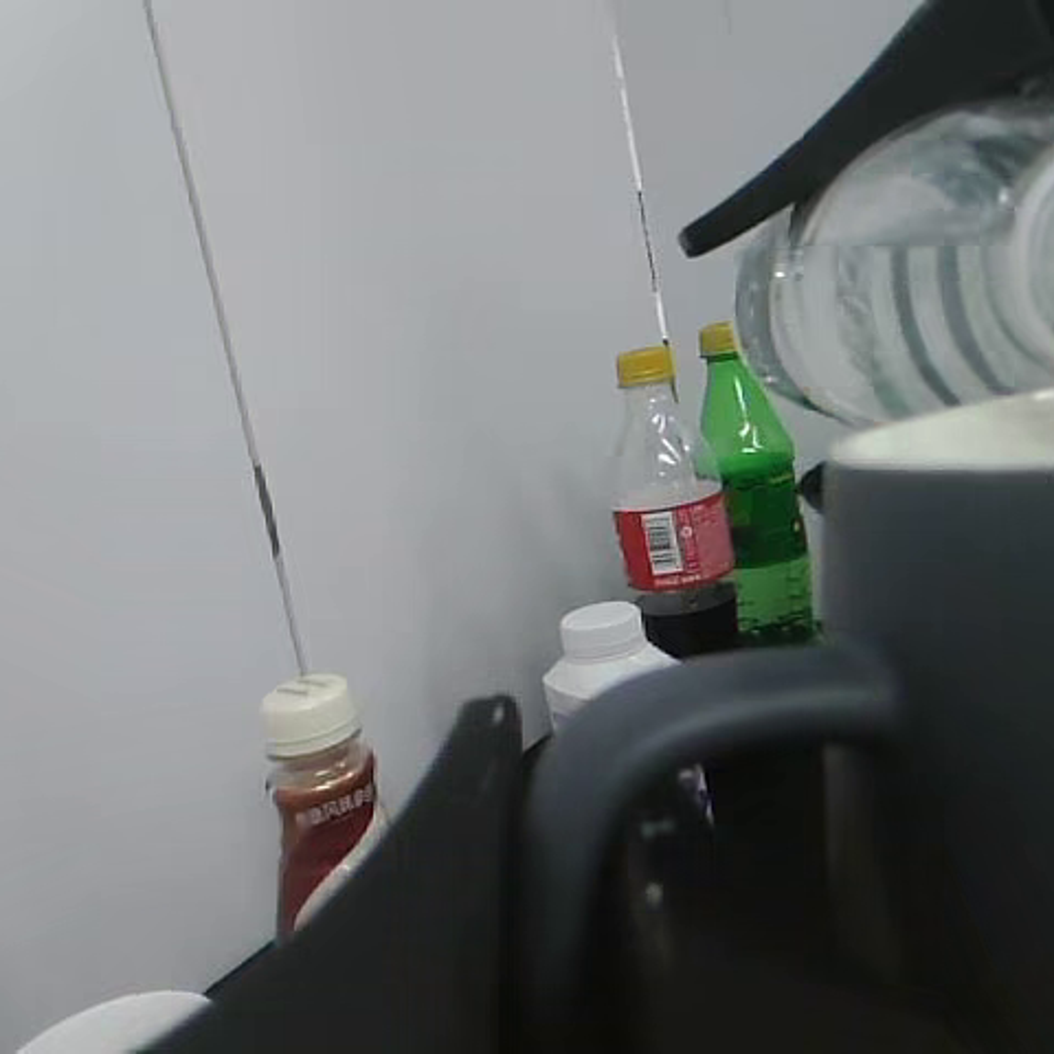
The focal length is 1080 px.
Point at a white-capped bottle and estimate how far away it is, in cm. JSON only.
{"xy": [600, 662], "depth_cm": 50.3}
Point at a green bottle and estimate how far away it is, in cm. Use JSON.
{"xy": [754, 486], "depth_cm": 64.1}
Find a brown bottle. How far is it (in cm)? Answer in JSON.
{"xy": [319, 793], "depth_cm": 35.5}
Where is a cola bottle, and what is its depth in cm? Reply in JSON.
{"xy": [675, 530], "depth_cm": 57.4}
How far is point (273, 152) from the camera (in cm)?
56.5
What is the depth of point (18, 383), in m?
0.454
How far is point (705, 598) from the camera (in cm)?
58.3
